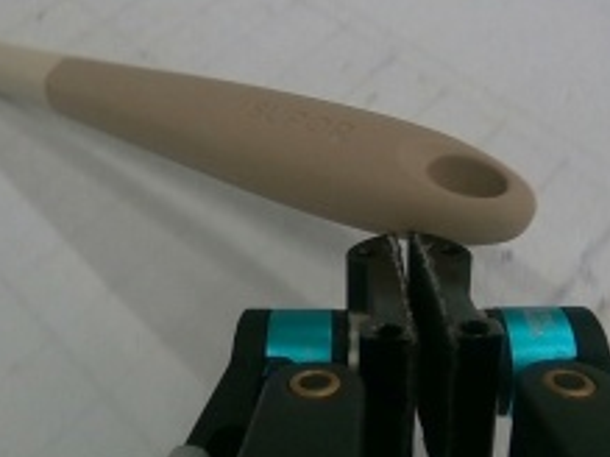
Operator: Which sits in front relative to the camera, the spot at (419, 84) or the spot at (227, 257)? Reply in plain English.
Robot: The nearer one is the spot at (227, 257).
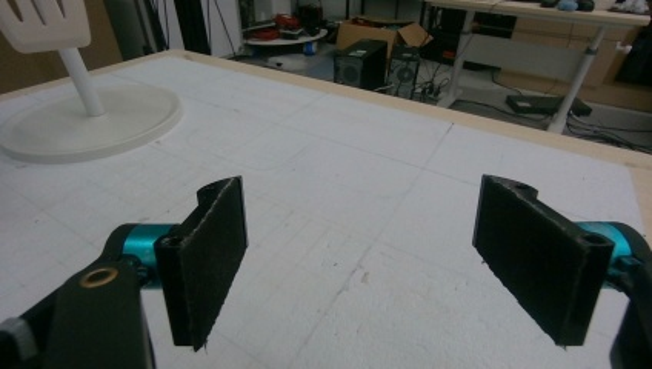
Operator: Which sits in front relative to the camera, the spot at (466, 266) or the spot at (566, 208)? Reply in plain English.
Robot: The nearer one is the spot at (466, 266).
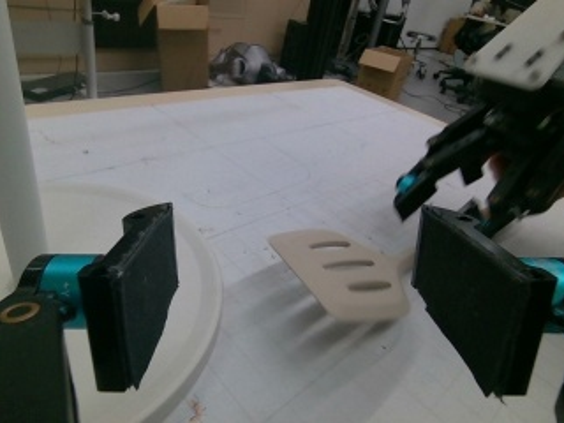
Operator: Which sits in front relative to the camera, the spot at (420, 67) or the spot at (453, 194)? Reply in plain English.
Robot: The nearer one is the spot at (453, 194).
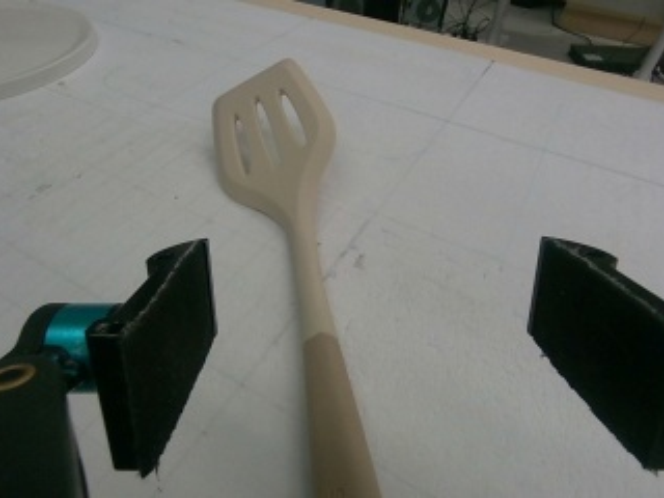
Operator: Which sits in front relative to the camera, the spot at (447, 69) or the spot at (279, 162)? Reply in plain English.
Robot: The nearer one is the spot at (279, 162).
